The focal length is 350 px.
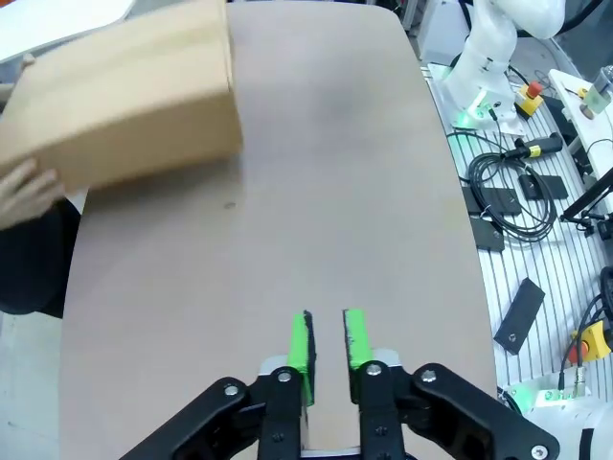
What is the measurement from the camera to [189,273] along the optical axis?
43.3 centimetres

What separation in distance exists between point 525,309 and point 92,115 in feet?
2.493

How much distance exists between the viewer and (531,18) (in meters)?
0.462

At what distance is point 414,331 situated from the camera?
418mm

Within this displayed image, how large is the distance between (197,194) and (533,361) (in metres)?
0.671

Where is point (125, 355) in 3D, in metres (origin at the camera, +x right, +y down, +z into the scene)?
(-0.228, 0.154, 0.384)

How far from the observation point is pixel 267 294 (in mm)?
428

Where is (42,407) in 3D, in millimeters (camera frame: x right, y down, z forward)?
(-1123, 744, 1040)

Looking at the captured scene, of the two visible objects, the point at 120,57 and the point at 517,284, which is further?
the point at 517,284

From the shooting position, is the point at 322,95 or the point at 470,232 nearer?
the point at 470,232

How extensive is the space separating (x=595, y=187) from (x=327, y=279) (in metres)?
0.538

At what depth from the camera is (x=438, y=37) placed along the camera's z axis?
72.82 inches

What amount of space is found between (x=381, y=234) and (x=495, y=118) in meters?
0.516

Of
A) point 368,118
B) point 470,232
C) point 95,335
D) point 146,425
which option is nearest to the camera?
point 146,425

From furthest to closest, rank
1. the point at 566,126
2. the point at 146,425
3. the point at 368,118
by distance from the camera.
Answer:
the point at 566,126, the point at 368,118, the point at 146,425

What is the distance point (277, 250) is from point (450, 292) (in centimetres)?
24.3

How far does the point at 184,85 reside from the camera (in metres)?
0.333

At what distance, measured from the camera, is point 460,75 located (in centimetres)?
71.6

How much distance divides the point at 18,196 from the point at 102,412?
0.290m

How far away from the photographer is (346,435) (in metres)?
0.362

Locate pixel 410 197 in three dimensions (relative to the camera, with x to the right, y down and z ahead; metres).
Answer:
(0.158, -0.054, 0.497)

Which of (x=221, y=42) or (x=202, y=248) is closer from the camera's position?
(x=221, y=42)

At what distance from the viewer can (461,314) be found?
428 mm
